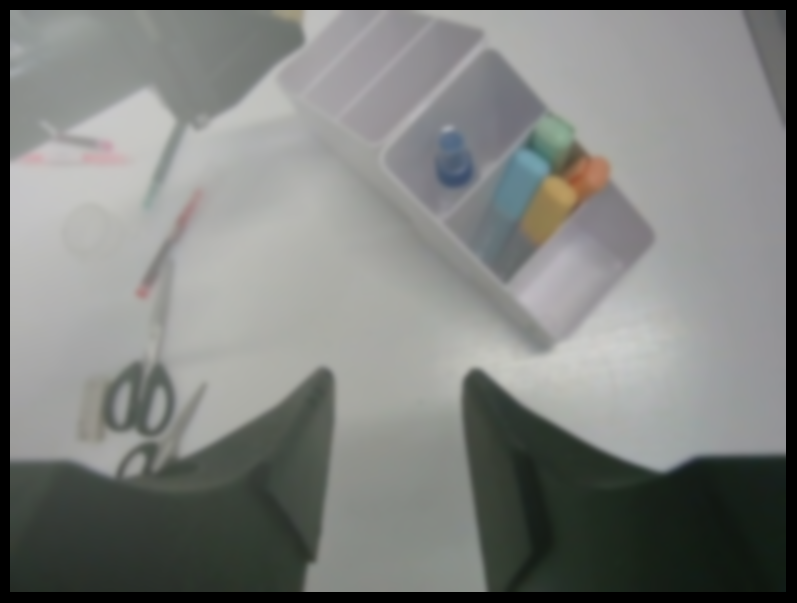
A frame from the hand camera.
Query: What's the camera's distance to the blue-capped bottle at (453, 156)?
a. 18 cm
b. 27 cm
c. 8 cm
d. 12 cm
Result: b. 27 cm
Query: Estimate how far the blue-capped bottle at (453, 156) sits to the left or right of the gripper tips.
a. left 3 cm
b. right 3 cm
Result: b. right 3 cm
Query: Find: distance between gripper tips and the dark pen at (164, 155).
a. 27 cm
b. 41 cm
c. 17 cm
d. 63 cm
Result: b. 41 cm
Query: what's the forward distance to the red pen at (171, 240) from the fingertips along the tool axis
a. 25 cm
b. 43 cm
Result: a. 25 cm
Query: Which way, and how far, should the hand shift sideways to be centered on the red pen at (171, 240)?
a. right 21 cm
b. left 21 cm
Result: b. left 21 cm
